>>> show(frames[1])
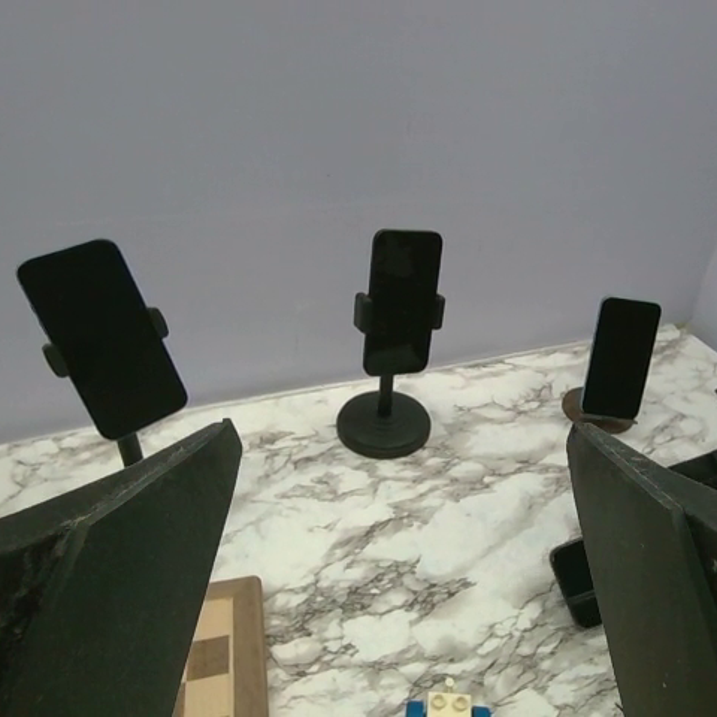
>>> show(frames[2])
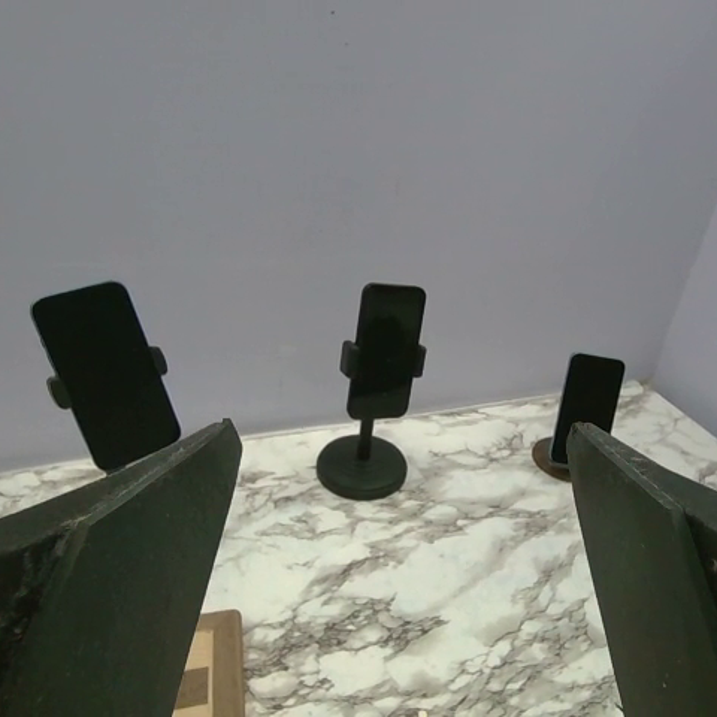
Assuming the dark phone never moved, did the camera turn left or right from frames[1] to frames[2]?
right
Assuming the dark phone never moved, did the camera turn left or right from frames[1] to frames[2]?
right
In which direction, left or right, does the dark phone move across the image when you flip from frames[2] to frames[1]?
right
